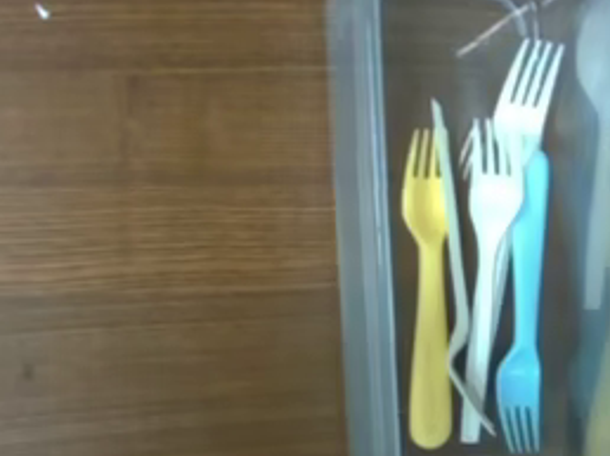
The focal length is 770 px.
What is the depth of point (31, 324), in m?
0.35
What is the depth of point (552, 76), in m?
0.40
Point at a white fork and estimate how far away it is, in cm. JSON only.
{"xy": [497, 192], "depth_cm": 40.1}
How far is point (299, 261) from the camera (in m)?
0.38
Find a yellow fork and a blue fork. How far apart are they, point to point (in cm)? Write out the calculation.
Yellow fork: pixel (422, 197), depth ≈ 39.2 cm
Blue fork: pixel (528, 232), depth ≈ 40.7 cm
Difference in the image plane ≈ 6.0 cm
Depth difference = 40.7 − 39.2 = 1.5 cm
Distance = √(difference in the image plane² + depth difference²) = √(6.0² + 1.5²) = 6.2 cm
